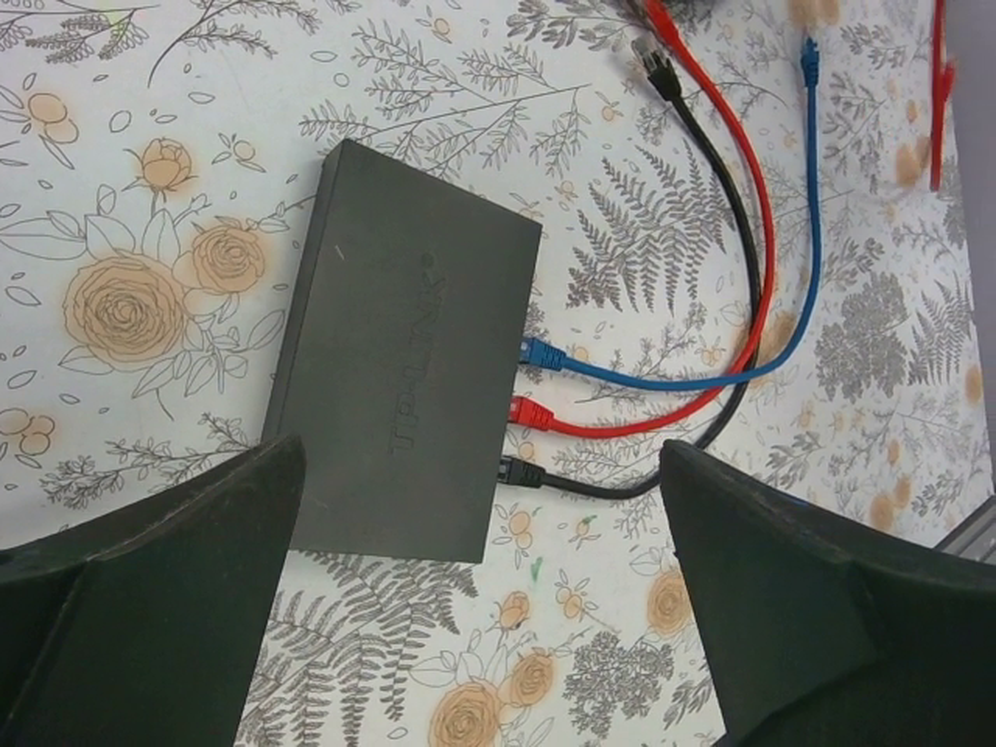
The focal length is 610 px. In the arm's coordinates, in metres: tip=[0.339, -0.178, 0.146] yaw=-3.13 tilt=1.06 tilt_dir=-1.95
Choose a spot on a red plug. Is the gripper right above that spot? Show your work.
Red plug: pixel (526, 413)
Spot straight below the gripper: (337, 439)
Gap right in the picture ≈ 0.095 m
Gap up in the picture ≈ 0.010 m
Picture right, in the arm's axes = (cos(yaw), sin(yaw)) = (cos(-3.13), sin(-3.13)) = (-1.000, -0.012)
Picture up, in the arm's axes = (-sin(yaw), cos(yaw)) = (0.012, -1.000)
Move = gap right × picture right + gap up × picture up = 0.095 × (-1.000, -0.012) + 0.010 × (0.012, -1.000) = (-0.095, -0.011) m
New position = tip + move = (0.339, -0.178) + (-0.095, -0.011) = (0.244, -0.189) m
Distance to move = √((-0.095)² + (-0.011)²) = 0.096 m
Lined up (within 0.02 m)? 0.096 ≥ 0.02, so no
